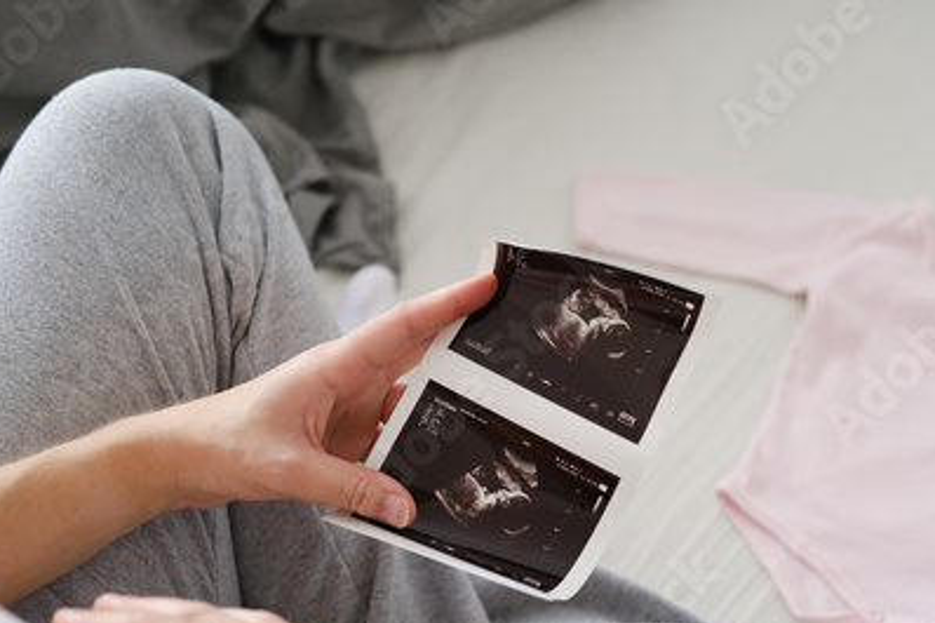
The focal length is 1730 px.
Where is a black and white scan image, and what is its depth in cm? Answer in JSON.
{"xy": [583, 335], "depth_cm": 78.4}
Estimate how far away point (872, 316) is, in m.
1.014
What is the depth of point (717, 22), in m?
1.152
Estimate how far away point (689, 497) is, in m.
0.972
